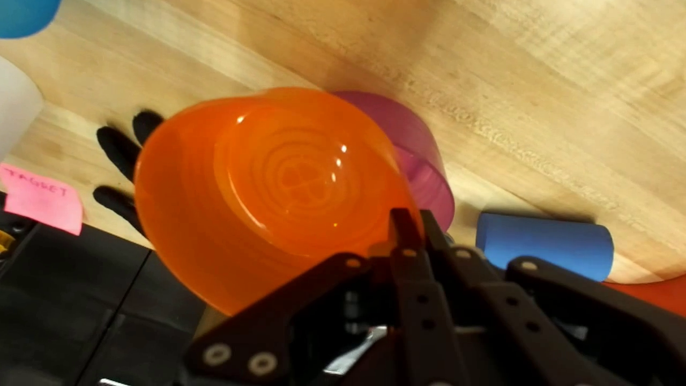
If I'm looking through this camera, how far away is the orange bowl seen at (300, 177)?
7.7 inches.
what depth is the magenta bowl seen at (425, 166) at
7.5 inches.
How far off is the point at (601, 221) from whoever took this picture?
10.5 inches.
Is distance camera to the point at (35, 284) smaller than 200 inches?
Yes.
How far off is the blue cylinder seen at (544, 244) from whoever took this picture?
10.0 inches.
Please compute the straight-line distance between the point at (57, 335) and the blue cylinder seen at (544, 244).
89.9 inches.
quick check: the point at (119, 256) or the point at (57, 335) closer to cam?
The point at (57, 335).
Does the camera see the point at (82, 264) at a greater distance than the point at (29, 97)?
Yes.
